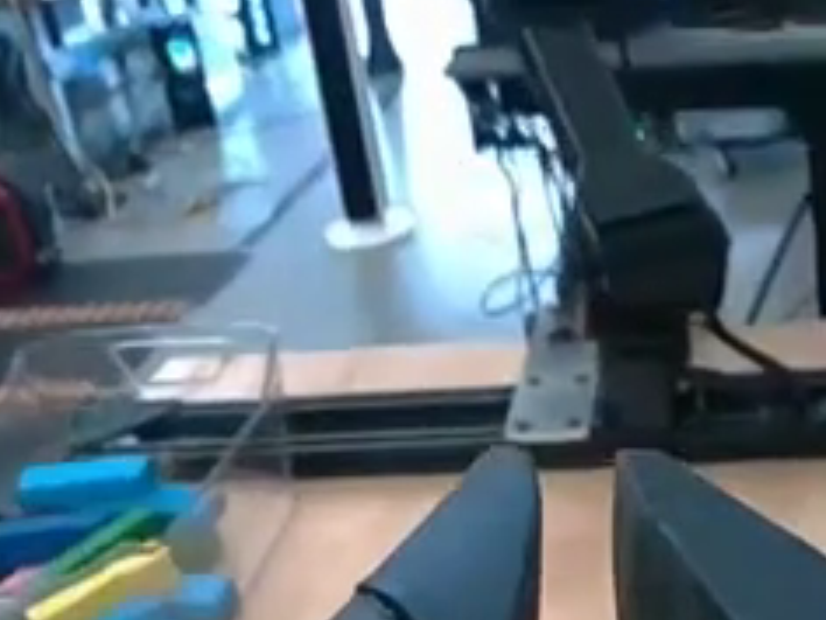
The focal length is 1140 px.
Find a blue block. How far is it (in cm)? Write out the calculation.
Pixel: (99, 481)
Edge pixels: (17, 492), (153, 475)
Span in pixels = √((153 − 17)² + (492 − 475)²) = 137 px
Physical span ≈ 8.0 cm
Distance from the camera = focal length × physical span / span in pixels = 1140 × 8.0 / 137 = 66.6 cm
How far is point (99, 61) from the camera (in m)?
4.594
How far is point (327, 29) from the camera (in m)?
3.427
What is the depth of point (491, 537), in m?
0.084
